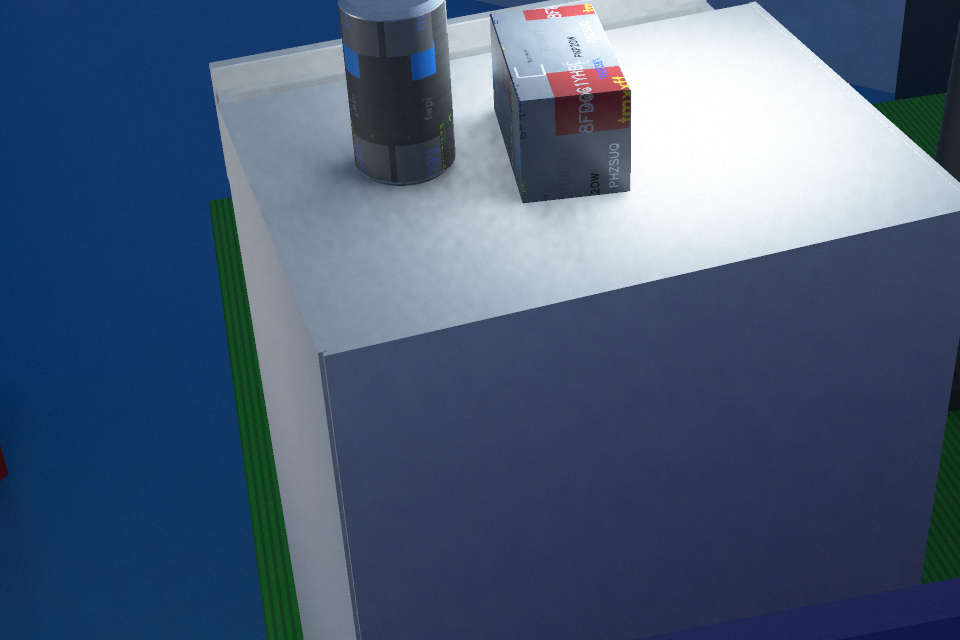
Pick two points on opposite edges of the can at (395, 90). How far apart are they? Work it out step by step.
Actual size ~ 6.4 cm
Edges: (348, 94), (450, 87)
Size in the image = sqrt((450 - 348)**2 + (94 - 87)**2) = 102 px
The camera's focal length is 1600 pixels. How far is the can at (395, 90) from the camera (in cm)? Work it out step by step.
Depth = focal length * actual size / size in the image = 1600 * 6.4 / 102 = 100.4 cm
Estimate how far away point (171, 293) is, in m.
3.084
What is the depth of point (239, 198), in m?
1.125
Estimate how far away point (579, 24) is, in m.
1.045
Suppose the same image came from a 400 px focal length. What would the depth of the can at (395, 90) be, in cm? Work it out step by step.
Depth = focal length * actual size / size in the image = 400 * 6.4 / 102 = 25.1 cm
